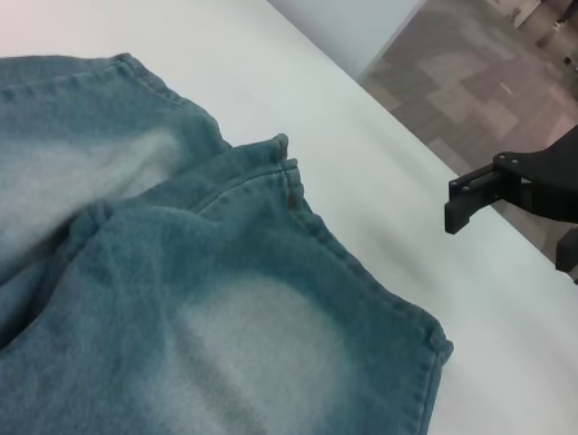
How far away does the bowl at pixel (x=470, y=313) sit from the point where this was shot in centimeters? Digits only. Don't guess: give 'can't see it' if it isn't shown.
can't see it
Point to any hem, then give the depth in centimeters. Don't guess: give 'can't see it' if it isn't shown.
(x=438, y=343), 51.1 cm
